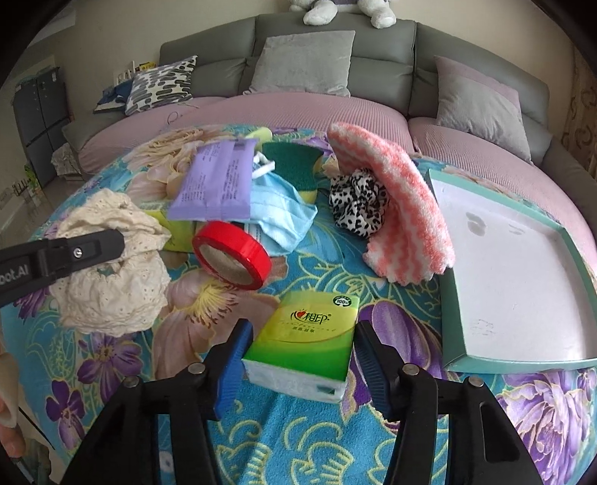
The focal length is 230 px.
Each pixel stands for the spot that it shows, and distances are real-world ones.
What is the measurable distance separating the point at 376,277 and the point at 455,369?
3.65 inches

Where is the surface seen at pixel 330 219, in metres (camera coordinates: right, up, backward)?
(0.030, 0.022, -0.217)

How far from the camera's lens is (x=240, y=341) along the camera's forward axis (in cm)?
9.3

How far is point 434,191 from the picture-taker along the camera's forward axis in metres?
0.209

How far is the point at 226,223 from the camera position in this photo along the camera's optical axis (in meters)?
0.143

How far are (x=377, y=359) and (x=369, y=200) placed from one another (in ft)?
0.468

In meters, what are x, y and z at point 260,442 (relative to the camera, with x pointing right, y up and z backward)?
(-0.021, -0.107, -0.090)

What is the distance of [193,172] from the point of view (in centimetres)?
15.5

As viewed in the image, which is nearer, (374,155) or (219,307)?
(219,307)

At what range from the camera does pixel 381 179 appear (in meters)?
0.183

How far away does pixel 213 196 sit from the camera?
0.155m

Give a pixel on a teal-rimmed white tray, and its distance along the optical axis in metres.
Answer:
(453, 317), 0.121 metres

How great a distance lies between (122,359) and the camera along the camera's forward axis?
0.116m

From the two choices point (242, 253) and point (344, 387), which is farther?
point (242, 253)

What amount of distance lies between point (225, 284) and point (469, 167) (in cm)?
51.4

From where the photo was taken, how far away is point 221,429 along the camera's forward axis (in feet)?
0.309

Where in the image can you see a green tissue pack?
(307, 336)

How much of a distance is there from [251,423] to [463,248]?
23.5 centimetres

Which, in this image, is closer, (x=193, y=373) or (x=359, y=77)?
(x=193, y=373)
